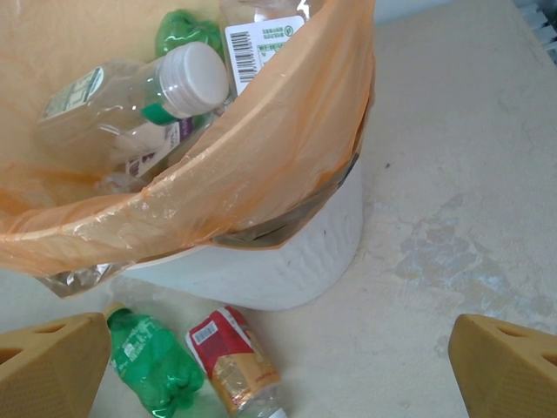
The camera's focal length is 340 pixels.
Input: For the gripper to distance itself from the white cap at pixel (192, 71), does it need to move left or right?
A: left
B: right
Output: B: right
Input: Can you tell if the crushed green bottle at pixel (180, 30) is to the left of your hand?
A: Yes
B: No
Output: A: Yes
